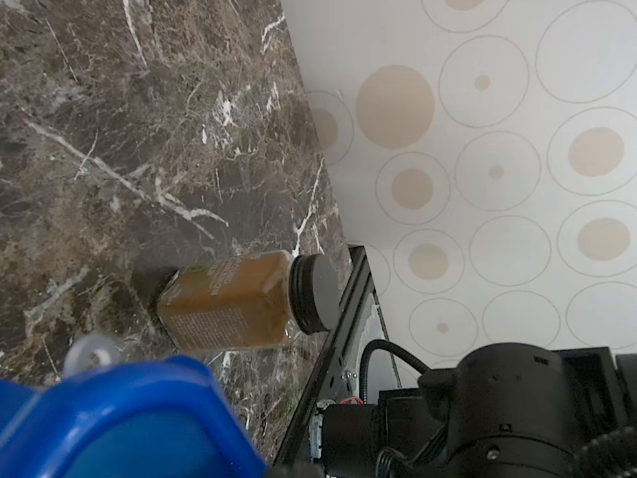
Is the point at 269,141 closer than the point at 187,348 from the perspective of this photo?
No

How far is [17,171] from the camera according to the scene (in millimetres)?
204

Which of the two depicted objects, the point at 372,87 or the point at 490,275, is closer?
the point at 372,87

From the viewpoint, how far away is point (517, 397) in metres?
0.186

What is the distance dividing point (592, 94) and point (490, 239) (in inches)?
8.24

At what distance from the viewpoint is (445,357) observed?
2.521ft

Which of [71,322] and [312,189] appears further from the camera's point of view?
[312,189]

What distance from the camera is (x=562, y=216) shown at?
0.624 meters

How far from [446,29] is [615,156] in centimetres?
25.3

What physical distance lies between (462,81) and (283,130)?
252 mm

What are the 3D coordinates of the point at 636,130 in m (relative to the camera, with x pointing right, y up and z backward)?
(0.374, 0.121, -0.561)

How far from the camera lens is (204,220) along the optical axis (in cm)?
33.7

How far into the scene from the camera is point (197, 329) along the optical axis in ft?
0.893

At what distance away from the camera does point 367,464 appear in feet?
1.367

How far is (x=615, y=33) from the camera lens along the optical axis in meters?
0.528

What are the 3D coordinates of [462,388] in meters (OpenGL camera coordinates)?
(0.062, -0.061, -0.204)

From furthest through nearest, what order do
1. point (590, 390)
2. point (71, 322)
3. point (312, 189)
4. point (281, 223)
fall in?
point (312, 189)
point (281, 223)
point (71, 322)
point (590, 390)

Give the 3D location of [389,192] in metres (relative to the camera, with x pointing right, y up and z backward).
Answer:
(0.101, 0.064, -0.672)

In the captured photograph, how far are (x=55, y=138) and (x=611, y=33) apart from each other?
579mm

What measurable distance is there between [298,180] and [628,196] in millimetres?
417

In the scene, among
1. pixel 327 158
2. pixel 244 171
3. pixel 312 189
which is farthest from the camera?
pixel 327 158

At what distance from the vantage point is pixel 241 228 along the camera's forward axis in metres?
0.384

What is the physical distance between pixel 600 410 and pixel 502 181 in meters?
0.474
